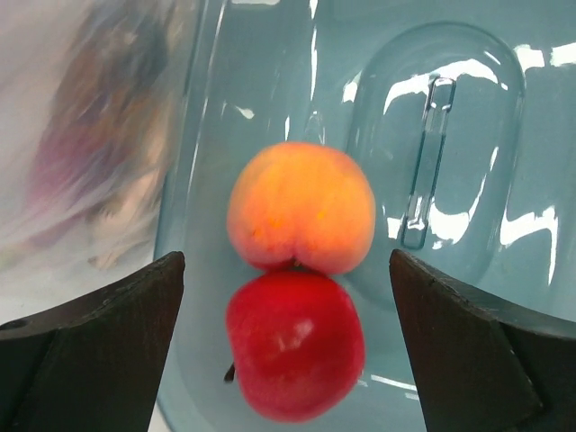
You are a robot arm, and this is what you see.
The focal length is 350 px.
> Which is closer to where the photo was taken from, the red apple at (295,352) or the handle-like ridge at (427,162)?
It looks like the red apple is nearer.
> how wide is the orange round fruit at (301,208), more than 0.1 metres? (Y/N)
N
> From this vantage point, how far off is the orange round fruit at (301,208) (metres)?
The depth is 0.164 metres.
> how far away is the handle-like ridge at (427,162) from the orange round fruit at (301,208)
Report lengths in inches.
That's roughly 3.9 inches.
